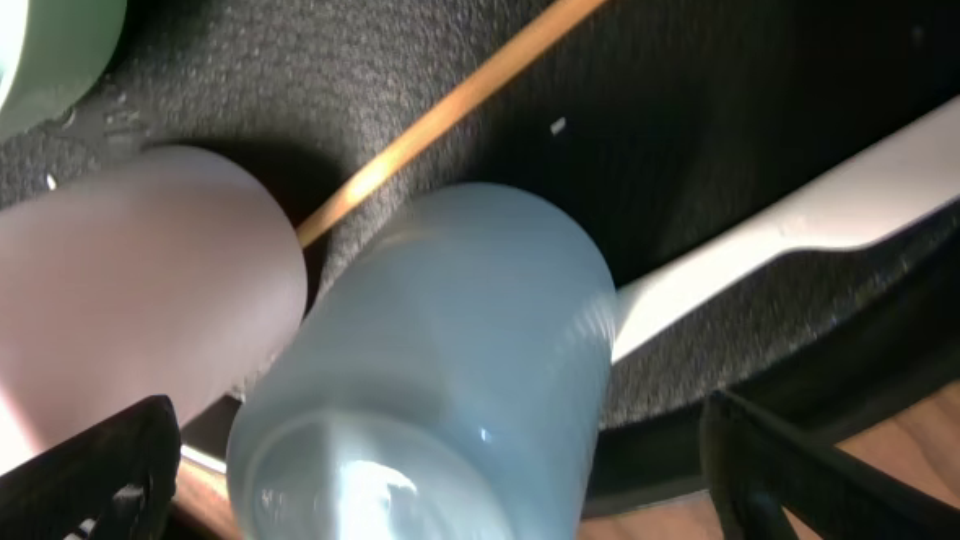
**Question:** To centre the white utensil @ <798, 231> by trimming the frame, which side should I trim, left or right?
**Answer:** Left.

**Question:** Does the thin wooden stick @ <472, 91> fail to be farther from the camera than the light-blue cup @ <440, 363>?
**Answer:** No.

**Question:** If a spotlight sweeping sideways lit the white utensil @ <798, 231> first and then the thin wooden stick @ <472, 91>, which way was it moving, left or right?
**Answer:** Left.

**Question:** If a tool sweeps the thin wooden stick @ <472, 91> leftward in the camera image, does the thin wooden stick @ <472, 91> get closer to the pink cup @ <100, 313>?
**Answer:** Yes.

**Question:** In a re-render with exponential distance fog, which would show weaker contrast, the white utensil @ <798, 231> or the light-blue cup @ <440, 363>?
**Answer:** The white utensil.

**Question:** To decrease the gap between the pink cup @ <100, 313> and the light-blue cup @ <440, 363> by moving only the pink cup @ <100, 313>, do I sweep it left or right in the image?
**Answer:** Right.

